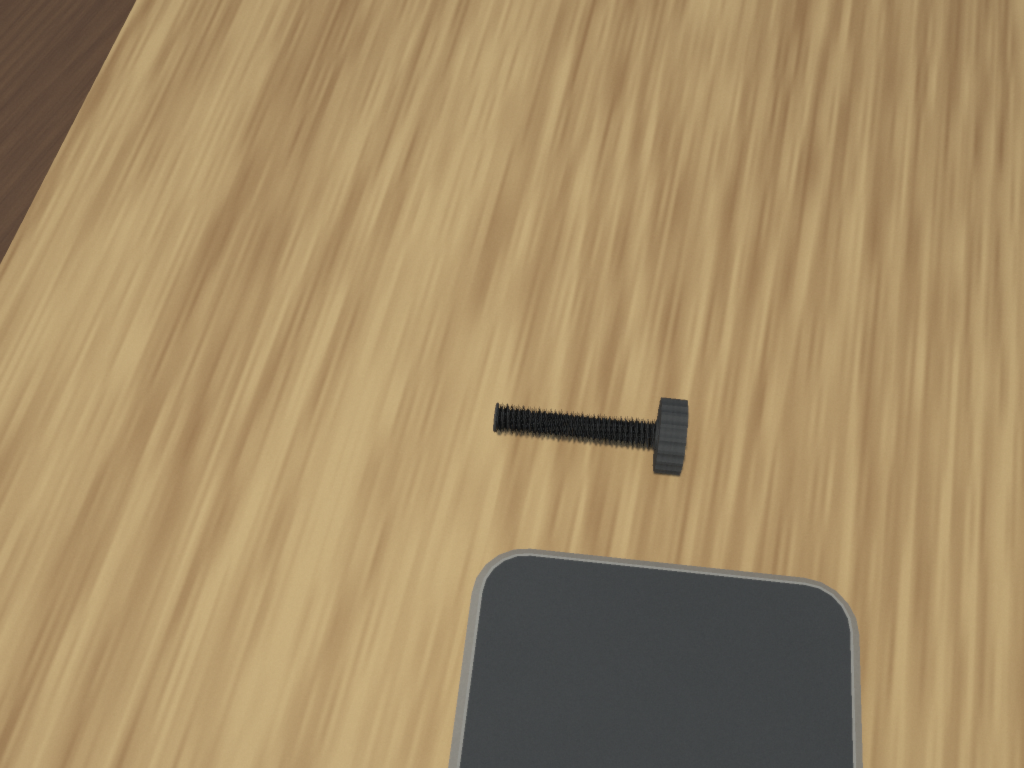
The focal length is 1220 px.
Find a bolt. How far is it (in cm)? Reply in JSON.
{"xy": [643, 432], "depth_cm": 23.0}
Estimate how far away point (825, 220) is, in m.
0.266
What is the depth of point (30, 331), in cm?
25.2
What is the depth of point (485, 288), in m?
0.257
